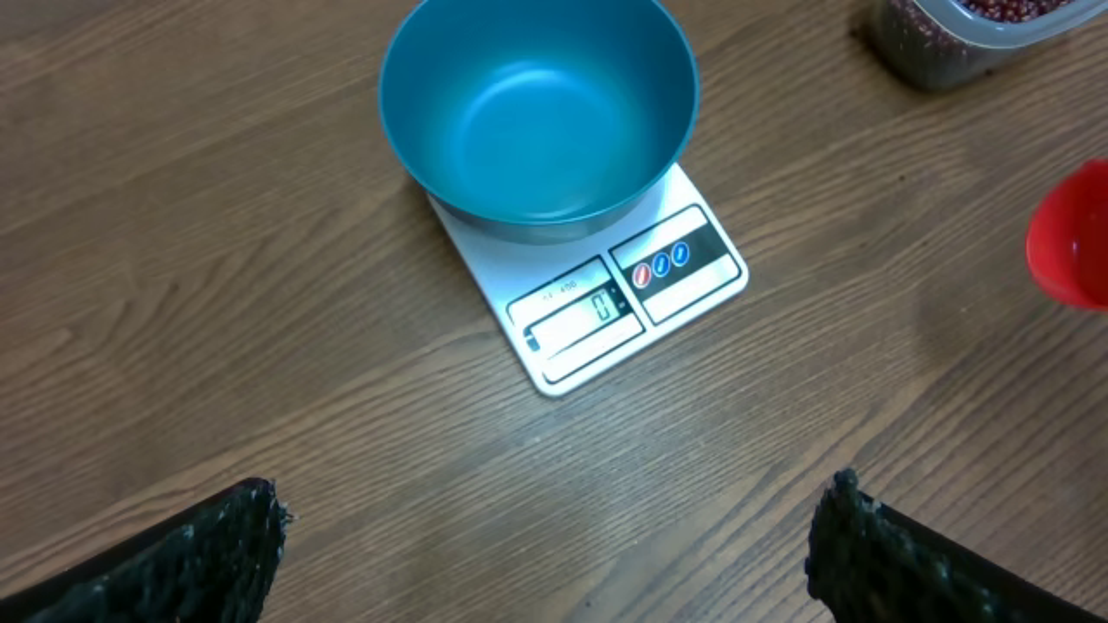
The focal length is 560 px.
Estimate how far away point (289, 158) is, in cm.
39.6
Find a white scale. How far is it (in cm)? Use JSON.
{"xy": [625, 296], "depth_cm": 34.5}
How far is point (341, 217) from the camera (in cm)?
38.2
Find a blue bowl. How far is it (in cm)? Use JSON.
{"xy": [539, 113], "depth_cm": 35.9}
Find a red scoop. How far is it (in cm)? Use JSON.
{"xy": [1070, 234], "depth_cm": 24.9}
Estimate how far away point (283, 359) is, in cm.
35.1
